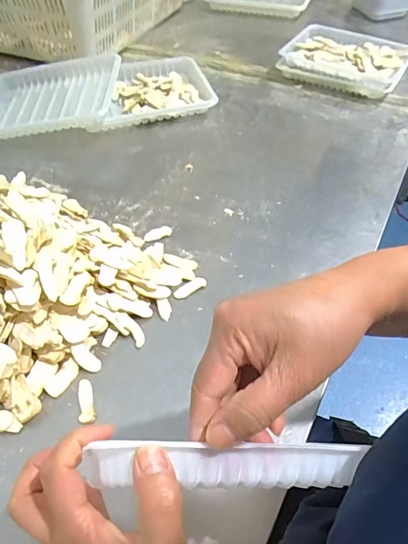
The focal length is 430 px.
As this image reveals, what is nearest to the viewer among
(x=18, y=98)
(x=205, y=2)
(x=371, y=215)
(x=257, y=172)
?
(x=371, y=215)

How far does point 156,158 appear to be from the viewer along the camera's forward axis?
0.786 metres

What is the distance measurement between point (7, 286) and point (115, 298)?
0.393 feet

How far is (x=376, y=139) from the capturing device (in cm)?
81.2

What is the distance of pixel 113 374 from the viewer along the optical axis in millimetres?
480

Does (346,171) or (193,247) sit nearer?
(193,247)

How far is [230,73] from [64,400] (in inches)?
31.83

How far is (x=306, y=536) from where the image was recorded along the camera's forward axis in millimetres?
296

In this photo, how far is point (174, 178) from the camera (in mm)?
741

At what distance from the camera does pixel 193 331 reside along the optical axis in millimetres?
520

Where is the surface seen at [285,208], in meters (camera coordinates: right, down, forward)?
(0.124, -0.089, 0.680)

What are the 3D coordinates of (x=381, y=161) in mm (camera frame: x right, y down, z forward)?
(294, -176, 762)

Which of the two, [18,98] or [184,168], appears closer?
[184,168]

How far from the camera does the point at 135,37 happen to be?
1.139 metres

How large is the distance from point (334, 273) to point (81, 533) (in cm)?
20.7

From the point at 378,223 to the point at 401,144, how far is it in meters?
0.222

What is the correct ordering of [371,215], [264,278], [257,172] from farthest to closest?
[257,172], [371,215], [264,278]

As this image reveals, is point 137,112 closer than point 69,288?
No

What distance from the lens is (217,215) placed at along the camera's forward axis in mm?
670

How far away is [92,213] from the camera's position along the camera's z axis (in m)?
0.674

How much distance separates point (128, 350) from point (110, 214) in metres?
0.257

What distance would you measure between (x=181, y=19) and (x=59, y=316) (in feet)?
3.435

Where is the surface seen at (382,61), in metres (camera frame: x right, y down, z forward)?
(0.354, -0.405, 0.943)
